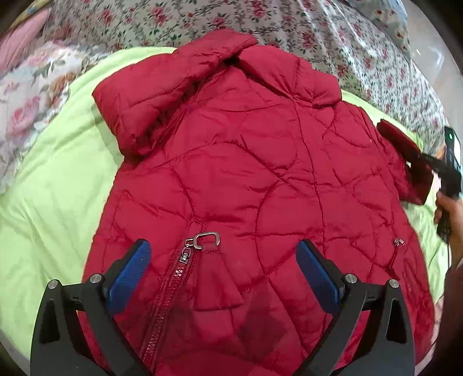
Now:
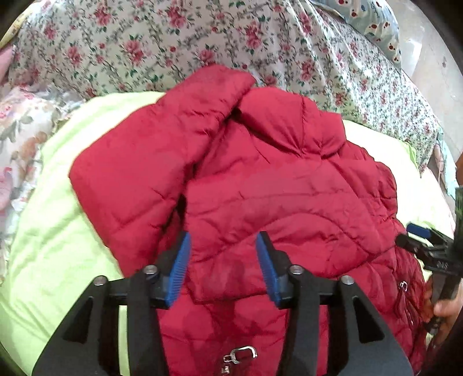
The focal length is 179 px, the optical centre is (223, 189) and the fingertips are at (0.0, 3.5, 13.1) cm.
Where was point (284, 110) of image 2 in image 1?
[278, 62]
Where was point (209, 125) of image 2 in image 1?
[211, 60]
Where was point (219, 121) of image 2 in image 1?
[219, 59]
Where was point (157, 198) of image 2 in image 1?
[161, 92]
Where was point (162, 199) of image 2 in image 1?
[165, 93]
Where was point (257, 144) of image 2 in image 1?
[252, 84]
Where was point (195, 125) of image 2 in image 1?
[200, 60]
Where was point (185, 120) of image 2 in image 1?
[193, 58]
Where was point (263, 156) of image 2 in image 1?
[256, 92]
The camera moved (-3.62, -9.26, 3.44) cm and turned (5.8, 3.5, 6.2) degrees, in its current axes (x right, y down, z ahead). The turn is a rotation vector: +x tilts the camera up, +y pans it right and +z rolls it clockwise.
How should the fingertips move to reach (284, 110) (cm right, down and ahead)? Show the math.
Same point in image 1: (278, 62)
Lens distortion: too large to triangulate
Depth by eye ≈ 25.9 cm
Right of the camera ≈ 9.8 cm
Down from the camera ≈ -12.7 cm
Offset = (right, down, depth) - fingertips = (9.8, -12.7, 25.9) - (0.0, 3.5, 13.1) = (9.8, -16.2, 12.8) cm
Would the fingertips close on that exact spot? no
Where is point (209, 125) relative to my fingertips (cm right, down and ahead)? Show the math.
Same point in image 1: (211, 60)
Lens distortion: too large to triangulate
Depth by eye ≈ 20.0 cm
Right of the camera ≈ -1.6 cm
Down from the camera ≈ -7.4 cm
Offset = (right, down, depth) - fingertips = (-1.6, -7.4, 20.0) - (0.0, 3.5, 13.1) = (-1.6, -10.9, 6.9) cm
Would the fingertips close on that exact spot? no
